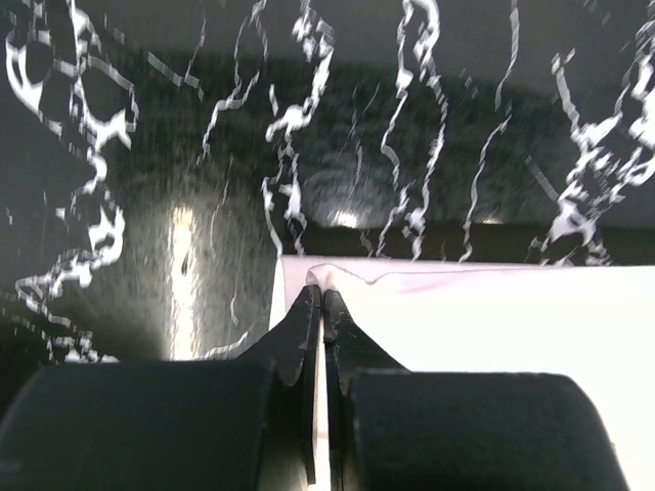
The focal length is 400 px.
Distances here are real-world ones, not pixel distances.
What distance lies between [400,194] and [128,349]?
0.533ft

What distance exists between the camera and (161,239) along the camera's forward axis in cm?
19.5

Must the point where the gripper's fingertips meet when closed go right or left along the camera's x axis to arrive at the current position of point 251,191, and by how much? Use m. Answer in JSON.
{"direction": "left", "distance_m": 0.036}

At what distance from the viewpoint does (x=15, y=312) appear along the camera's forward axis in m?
0.19

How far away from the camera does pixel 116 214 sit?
0.19 meters

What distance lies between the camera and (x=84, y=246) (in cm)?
19.0

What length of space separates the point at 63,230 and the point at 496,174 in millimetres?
218

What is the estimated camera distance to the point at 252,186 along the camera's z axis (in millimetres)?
194

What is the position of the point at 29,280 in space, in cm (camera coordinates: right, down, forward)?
(-14.5, 1.5, 19.1)

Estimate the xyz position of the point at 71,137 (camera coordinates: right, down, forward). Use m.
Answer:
(-0.116, -0.050, 0.178)

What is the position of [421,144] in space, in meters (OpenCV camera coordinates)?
(0.046, -0.053, 0.200)

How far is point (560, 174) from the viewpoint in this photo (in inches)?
8.46

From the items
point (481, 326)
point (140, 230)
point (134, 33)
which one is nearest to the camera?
point (134, 33)

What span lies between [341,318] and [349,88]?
123mm

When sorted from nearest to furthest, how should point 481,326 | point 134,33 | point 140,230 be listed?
point 134,33, point 140,230, point 481,326

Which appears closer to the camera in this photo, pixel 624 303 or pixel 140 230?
pixel 140 230

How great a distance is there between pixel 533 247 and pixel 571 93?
3.25 inches

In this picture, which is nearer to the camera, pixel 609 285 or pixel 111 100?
pixel 111 100

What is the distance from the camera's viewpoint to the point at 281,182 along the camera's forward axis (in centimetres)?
19.6

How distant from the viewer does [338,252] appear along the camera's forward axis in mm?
209

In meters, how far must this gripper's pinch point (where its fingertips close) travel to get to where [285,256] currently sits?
0.06

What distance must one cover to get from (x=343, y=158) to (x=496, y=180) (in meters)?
0.08

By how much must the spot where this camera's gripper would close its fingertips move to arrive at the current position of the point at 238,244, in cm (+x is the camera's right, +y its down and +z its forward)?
(-4.3, -2.1, 5.1)

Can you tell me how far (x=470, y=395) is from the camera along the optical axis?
0.03 m

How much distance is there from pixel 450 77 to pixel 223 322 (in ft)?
0.56

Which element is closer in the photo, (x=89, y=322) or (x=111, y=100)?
(x=111, y=100)

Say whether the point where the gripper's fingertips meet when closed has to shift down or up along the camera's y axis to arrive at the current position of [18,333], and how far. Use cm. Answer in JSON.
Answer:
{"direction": "down", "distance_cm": 2.3}
